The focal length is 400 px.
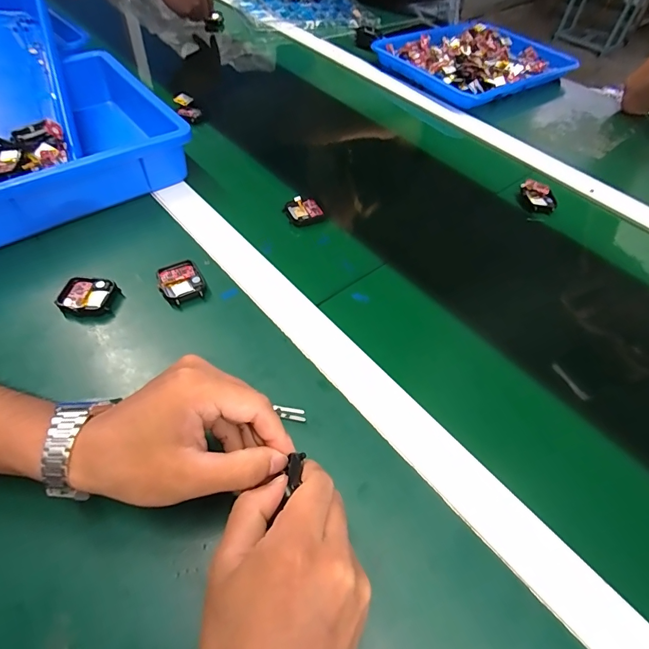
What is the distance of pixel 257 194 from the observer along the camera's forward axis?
0.47 m

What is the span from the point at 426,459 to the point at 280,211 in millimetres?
302

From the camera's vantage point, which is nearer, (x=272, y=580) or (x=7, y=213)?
(x=272, y=580)

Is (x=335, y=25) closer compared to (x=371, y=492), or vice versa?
(x=371, y=492)

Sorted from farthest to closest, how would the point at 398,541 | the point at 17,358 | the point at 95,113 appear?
the point at 95,113 > the point at 17,358 > the point at 398,541

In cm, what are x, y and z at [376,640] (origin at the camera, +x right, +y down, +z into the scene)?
(3.0, 18.3, 23.2)

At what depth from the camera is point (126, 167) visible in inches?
16.08

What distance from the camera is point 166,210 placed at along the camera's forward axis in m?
0.44

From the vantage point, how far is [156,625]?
231 mm

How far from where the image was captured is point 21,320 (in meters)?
0.35

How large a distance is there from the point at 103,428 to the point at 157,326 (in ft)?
0.48

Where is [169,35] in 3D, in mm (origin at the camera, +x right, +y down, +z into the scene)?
(-402, -751, 1049)

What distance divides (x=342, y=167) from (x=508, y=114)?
0.68 meters

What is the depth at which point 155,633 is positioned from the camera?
22.8 centimetres

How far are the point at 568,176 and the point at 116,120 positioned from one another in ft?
2.03

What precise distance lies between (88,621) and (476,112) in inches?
29.53

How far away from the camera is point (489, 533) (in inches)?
10.52

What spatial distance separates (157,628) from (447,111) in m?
0.70

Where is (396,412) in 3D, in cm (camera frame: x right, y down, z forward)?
(5.6, 6.9, 31.5)

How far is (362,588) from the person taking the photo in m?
0.19

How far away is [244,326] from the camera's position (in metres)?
0.36

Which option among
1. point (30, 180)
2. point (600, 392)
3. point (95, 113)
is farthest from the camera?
point (600, 392)

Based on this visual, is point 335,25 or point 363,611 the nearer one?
point 363,611
